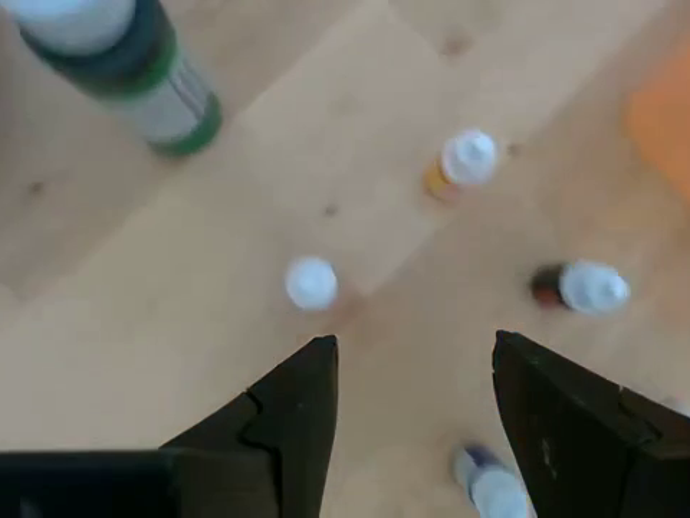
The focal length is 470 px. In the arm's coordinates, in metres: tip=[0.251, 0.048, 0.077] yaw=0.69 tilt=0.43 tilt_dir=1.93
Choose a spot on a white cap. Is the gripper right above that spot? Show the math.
White cap: pixel (311, 282)
Spot straight below the gripper: (364, 322)
Gap right in the picture: about -0.022 m
Gap up in the picture: about 0.016 m
Picture right, in the arm's axes = (cos(yaw), sin(yaw)) = (cos(0.69), sin(0.69)) = (0.771, 0.637)
Picture up, in the arm's axes = (-sin(yaw), cos(yaw)) = (-0.637, 0.771)
Move = gap right * picture right + gap up * picture up = -0.022 * (0.771, 0.637) + 0.016 * (-0.637, 0.771) = (-0.027, -0.002) m
New position = tip + move = (0.251, 0.048) + (-0.027, -0.002) = (0.224, 0.046) m
Length of the move = sqrt((-0.027)^2 + (-0.002)^2) = 0.027 m
Lined up (within 0.02 m)? 0.027 >= 0.02, so no
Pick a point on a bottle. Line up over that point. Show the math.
Bottle: pixel (488, 482)
Spot straight below the gripper: (364, 322)
Gap right in the picture: about 0.042 m
Gap up in the picture: about -0.058 m
Picture right, in the arm's axes = (cos(yaw), sin(yaw)) = (cos(0.69), sin(0.69)) = (0.771, 0.637)
Picture up, in the arm's axes = (-sin(yaw), cos(yaw)) = (-0.637, 0.771)
Move = gap right * picture right + gap up * picture up = 0.042 * (0.771, 0.637) + (-0.058) * (-0.637, 0.771) = (0.069, -0.018) m
New position = tip + move = (0.251, 0.048) + (0.069, -0.018) = (0.320, 0.030) m
Length of the move = sqrt(0.069^2 + (-0.018)^2) = 0.071 m
Already lined up (within 0.02 m)? 0.071 >= 0.02, so no
